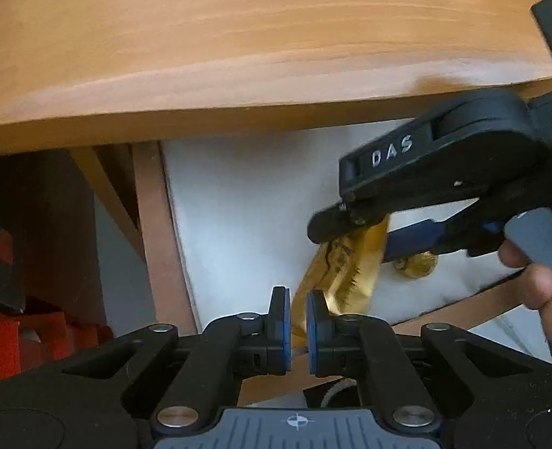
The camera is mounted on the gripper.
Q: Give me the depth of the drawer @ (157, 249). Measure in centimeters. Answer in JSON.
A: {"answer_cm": 21.0}
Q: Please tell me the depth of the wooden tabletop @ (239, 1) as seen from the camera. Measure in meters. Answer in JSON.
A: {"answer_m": 0.178}
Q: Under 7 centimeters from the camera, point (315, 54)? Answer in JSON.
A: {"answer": false}
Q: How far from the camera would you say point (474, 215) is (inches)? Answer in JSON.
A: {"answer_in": 6.6}
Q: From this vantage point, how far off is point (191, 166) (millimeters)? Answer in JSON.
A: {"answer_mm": 275}
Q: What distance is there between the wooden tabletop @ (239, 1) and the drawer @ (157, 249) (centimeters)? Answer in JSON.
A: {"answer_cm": 13.6}
